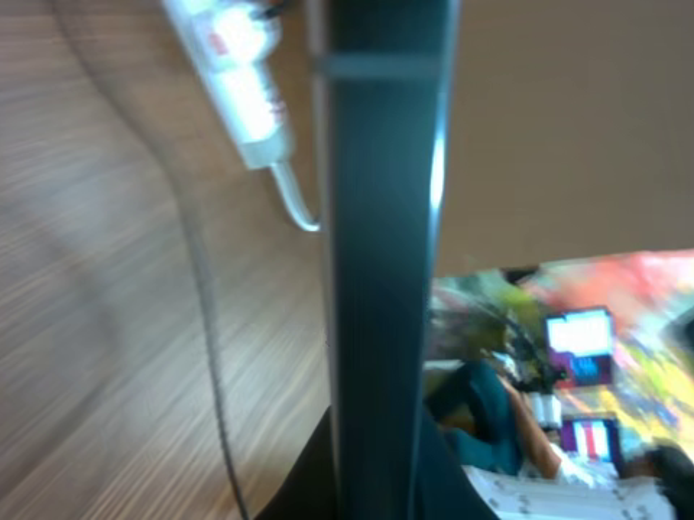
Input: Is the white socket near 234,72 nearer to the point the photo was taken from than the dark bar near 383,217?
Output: No
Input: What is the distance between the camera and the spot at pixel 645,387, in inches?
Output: 93.9 in
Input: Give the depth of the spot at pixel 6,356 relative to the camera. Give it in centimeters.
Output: 27.0 cm
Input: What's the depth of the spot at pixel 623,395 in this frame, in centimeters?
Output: 243.0 cm
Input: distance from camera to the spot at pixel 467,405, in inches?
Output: 68.0 in
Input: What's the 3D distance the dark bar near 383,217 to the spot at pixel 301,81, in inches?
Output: 23.8 in
